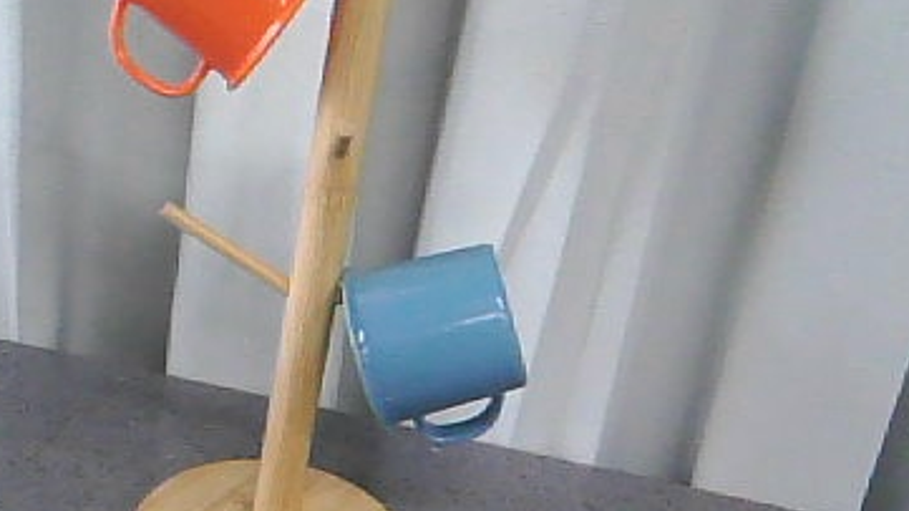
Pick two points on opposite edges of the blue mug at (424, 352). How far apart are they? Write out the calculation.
Actual size: about 6.7 cm
Endpoints: (359, 366), (515, 333)
Size in the image = sqrt((515 - 359)^2 + (366 - 333)^2) = 159 px
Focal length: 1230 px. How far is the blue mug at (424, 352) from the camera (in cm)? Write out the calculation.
Depth = focal length * actual size / size in the image = 1230 * 6.7 / 159 = 51.8 cm
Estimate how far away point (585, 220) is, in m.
0.643
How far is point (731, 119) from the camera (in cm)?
63.2
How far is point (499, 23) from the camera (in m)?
0.613
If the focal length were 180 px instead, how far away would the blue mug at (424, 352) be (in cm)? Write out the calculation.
Depth = focal length * actual size / size in the image = 180 * 6.7 / 159 = 7.6 cm
